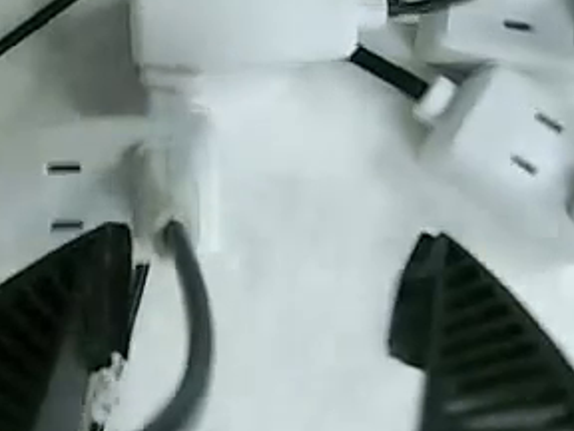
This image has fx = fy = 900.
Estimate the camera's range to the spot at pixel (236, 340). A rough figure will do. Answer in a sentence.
The z-distance from the camera to the spot at pixel (236, 340) is 22 cm.
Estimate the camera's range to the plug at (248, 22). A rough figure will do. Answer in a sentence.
The z-distance from the camera to the plug at (248, 22) is 19 cm.
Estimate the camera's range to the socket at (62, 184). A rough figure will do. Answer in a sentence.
The z-distance from the camera to the socket at (62, 184) is 19 cm.
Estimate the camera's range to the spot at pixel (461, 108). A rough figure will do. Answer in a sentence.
The z-distance from the camera to the spot at pixel (461, 108) is 21 cm.
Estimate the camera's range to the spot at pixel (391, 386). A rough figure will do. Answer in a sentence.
The z-distance from the camera to the spot at pixel (391, 386) is 22 cm.
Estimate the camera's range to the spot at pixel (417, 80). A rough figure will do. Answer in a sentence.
The z-distance from the camera to the spot at pixel (417, 80) is 22 cm.
